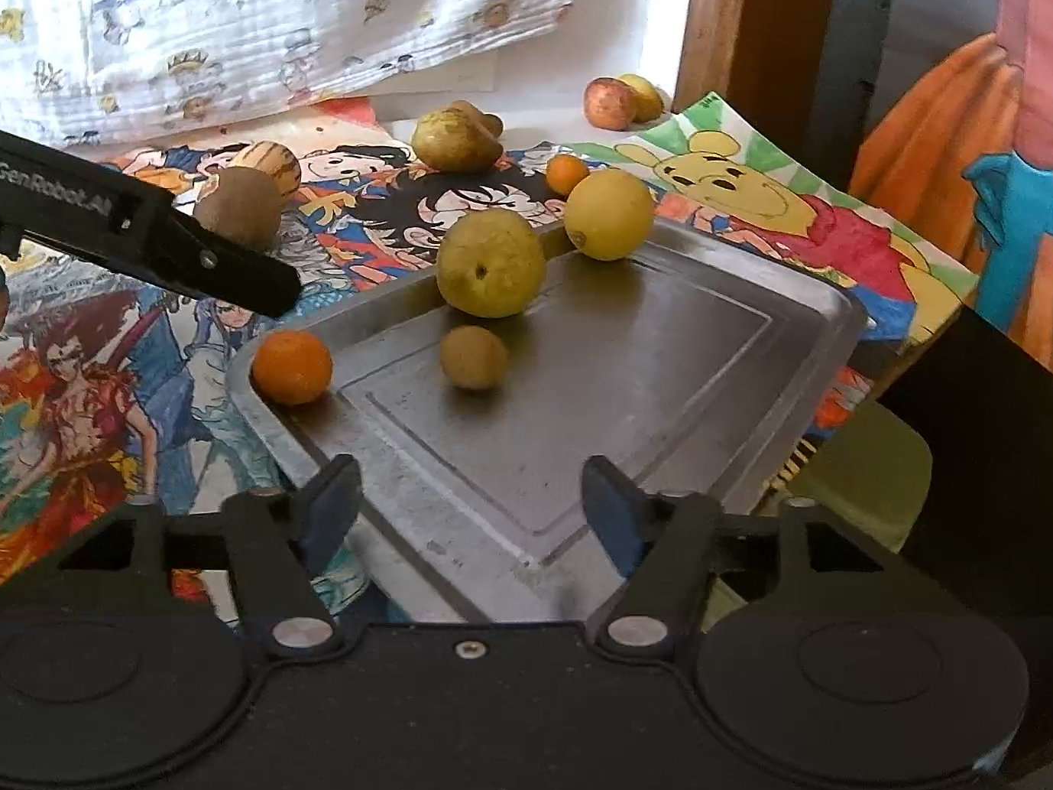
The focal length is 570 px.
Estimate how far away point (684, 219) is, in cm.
38.4
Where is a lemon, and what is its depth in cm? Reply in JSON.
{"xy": [608, 214], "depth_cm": 31.6}
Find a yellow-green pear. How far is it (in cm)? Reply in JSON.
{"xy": [492, 262], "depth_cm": 25.4}
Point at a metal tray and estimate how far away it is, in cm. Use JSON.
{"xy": [618, 415], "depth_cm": 22.9}
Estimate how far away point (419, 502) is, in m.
0.191
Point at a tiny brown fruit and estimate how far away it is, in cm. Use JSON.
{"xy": [474, 355], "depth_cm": 23.2}
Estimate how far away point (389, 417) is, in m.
0.227
